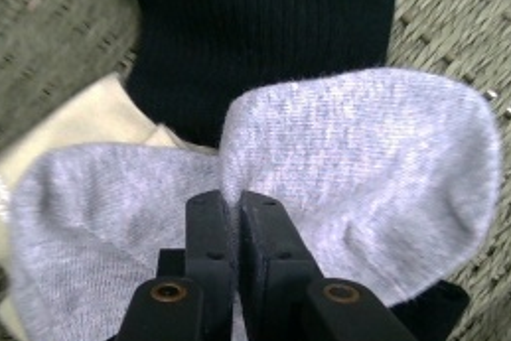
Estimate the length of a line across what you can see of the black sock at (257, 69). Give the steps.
Actual span ≈ 7.3 cm
Edge pixels: (131, 69), (350, 69)
Span in the image = 350 - 131 = 219 px
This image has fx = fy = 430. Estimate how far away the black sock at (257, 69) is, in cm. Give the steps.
Depth = focal length * actual span / span in the image = 430 * 7.3 / 219 = 14.3 cm
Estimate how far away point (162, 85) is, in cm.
14.5
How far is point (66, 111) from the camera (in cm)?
15.1
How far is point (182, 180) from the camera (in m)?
0.143
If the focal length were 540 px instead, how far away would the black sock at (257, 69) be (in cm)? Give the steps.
Depth = focal length * actual span / span in the image = 540 * 7.3 / 219 = 18.0 cm
